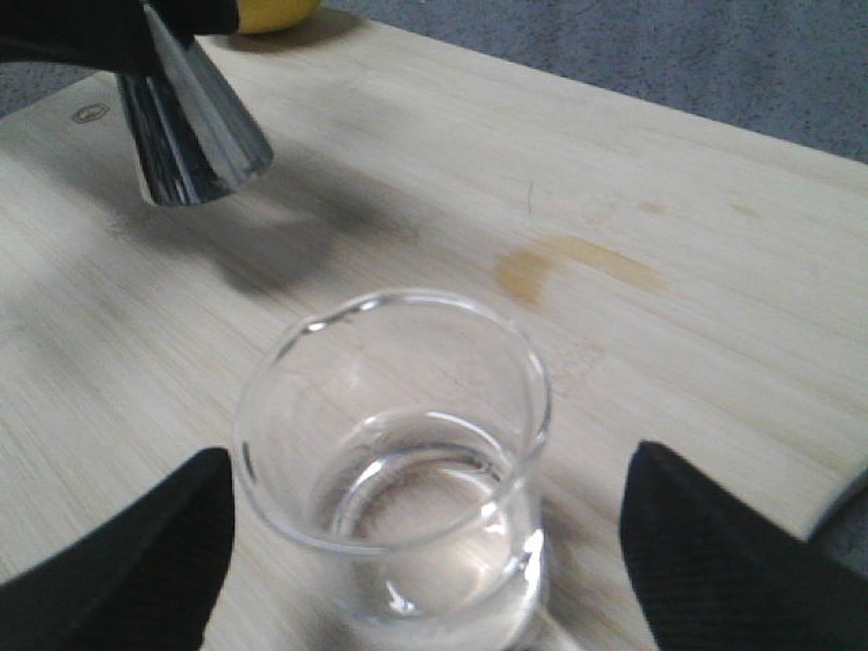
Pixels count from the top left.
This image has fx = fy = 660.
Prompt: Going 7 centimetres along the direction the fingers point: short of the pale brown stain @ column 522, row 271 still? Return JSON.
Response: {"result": true}

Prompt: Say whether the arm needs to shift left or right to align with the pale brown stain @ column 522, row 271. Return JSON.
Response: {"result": "right"}

